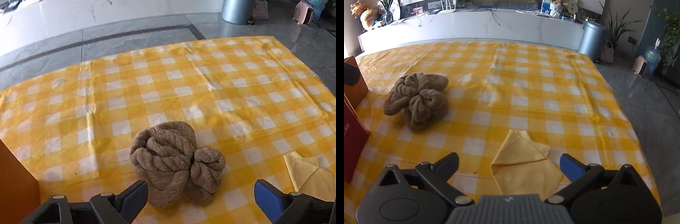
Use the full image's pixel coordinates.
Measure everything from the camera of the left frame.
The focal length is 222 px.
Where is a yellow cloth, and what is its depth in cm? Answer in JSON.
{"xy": [309, 173], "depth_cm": 33.5}
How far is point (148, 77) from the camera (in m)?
0.43
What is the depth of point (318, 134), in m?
0.39
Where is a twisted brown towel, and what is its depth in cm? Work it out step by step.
Location: (176, 163)
Edge pixels: (134, 168), (225, 158)
Size in the image = √((225 - 134)² + (168 - 158)²) = 92 px
Real size ≈ 11.7 cm
Distance from the camera = focal length · real size / size in the image = 222 · 11.7 / 92 = 28.2 cm
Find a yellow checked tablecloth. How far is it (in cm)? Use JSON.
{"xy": [200, 87], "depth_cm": 42.3}
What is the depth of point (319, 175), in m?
0.34
